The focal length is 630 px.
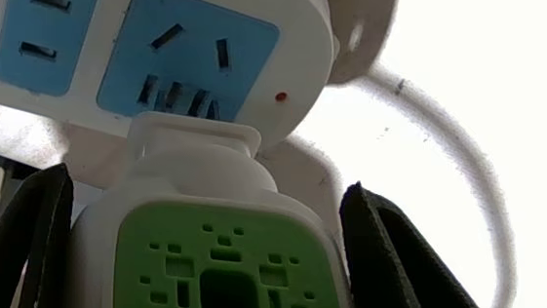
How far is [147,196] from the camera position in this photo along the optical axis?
9.5 cm

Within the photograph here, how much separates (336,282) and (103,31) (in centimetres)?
8.8

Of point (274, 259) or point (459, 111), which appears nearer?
point (274, 259)

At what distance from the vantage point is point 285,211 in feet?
0.332

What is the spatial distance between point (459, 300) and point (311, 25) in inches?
3.42

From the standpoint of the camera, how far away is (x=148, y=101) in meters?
0.163

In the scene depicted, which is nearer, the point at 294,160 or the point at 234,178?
the point at 234,178

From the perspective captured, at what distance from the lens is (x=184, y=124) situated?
12.3 cm

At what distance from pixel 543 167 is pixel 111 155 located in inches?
5.75

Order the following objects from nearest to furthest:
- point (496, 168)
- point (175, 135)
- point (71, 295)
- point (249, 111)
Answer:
point (71, 295) < point (175, 135) < point (249, 111) < point (496, 168)

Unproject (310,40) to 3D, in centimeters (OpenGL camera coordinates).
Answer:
(0.8, 2.7, -16.1)

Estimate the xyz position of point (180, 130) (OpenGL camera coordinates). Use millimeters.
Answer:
(-18, 5, -122)

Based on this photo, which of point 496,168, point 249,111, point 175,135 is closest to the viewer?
point 175,135

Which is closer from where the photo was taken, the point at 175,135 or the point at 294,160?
the point at 175,135

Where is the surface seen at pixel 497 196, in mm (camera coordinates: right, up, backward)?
(77, -16, -241)

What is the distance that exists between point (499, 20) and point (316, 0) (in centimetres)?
6.4

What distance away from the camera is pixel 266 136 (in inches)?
6.90

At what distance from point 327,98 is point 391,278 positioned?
11.9 cm

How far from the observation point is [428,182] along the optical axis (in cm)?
23.3

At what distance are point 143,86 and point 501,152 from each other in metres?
0.128

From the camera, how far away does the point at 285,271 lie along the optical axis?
0.093 m

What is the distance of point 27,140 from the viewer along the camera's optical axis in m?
0.193

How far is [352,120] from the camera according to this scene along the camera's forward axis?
0.698ft
